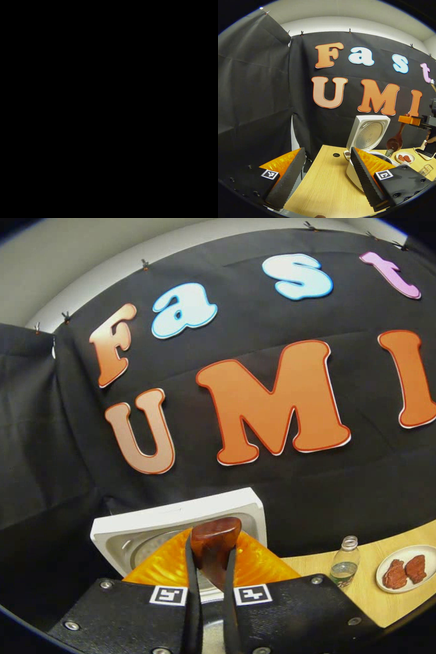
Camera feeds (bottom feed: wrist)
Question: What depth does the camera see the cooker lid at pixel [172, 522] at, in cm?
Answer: That's 21.9 centimeters.

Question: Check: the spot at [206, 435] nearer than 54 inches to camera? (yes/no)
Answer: yes

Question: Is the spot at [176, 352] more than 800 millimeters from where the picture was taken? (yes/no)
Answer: no

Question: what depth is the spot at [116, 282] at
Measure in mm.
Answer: That's 639 millimeters.

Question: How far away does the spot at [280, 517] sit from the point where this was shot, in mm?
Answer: Its depth is about 568 millimeters.

